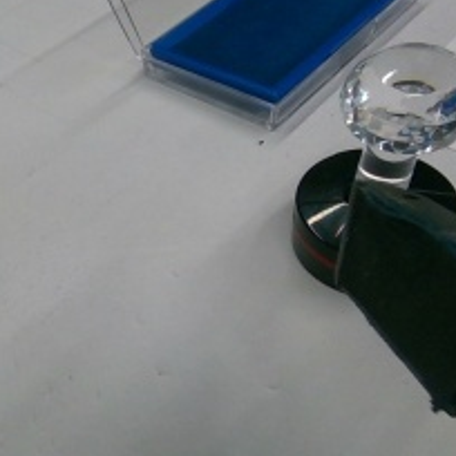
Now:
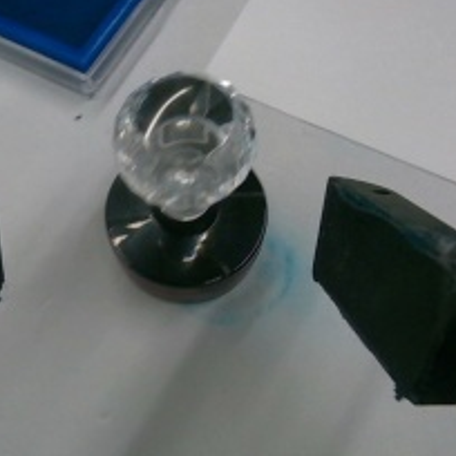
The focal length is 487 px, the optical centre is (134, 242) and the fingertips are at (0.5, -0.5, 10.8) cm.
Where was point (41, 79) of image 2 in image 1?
[229, 114]
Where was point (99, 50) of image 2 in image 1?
[290, 88]
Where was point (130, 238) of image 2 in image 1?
[324, 219]
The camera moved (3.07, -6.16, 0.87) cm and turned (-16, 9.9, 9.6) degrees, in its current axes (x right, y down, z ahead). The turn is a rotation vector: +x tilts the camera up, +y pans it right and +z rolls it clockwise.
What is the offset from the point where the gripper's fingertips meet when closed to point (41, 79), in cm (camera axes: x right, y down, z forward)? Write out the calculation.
Same point in image 1: (229, 114)
Lens distortion: small
With the camera's turn undone = (229, 114) rotated by (16, -9.9, -9.6) degrees = (113, -53)
Shift in y = -53 − 79 = -132 px
Pixels from centre = -53 − 242 = -295 px
Depth = (focal length × move down − pixels from centre × move ahead) / shift = (487 × (-6.16) − (-295) × 0.87) / (-132) = (-2999.92 − (-256.65)) / (-132) = -2743.27 / (-132) = 20.8 cm
Right of the camera = (x − centre x) × depth / focal length = (41 − 134) × 20.8 / 487 = -4.0 cm
Down from the camera = (y − centre y) × depth / focal length = (79 − 242) × 20.8 / 487 = -7.0 cm
From the fingertips = (right, down, depth) − fingertips = (-4.0, -7.0, 20.8) − (0.5, -0.5, 10.8) = (-4.5, -6.5, 10.0) cm
Is that point where the fingertips would close? no
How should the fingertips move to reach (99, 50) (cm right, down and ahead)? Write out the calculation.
Same point in image 1: (290, 88)
Lens distortion: small
With the camera's turn undone = (290, 88) rotated by (16, -9.9, -9.6) degrees = (174, -92)
Shift in y = -92 − 50 = -142 px
Pixels from centre = -92 − 242 = -334 px
Depth = (focal length × move down − pixels from centre × move ahead) / shift = (487 × (-6.16) − (-334) × 0.87) / (-142) = (-2999.92 − (-290.58)) / (-142) = -2709.34 / (-142) = 19.1 cm
Right of the camera = (x − centre x) × depth / focal length = (99 − 134) × 19.1 / 487 = -1.4 cm
Down from the camera = (y − centre y) × depth / focal length = (50 − 242) × 19.1 / 487 = -7.5 cm
From the fingertips = (right, down, depth) − fingertips = (-1.4, -7.5, 19.1) − (0.5, -0.5, 10.8) = (-1.9, -7.0, 8.3) cm
Is that point where the fingertips would close? no
